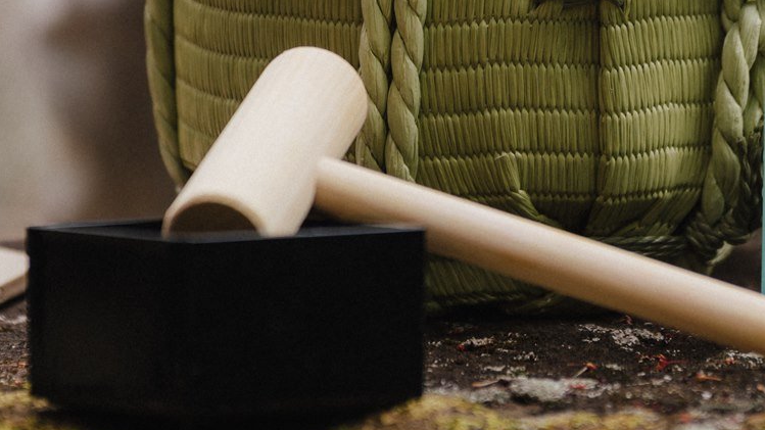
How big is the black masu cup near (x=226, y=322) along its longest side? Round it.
about 10 centimetres
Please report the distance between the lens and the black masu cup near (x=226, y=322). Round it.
about 76 centimetres
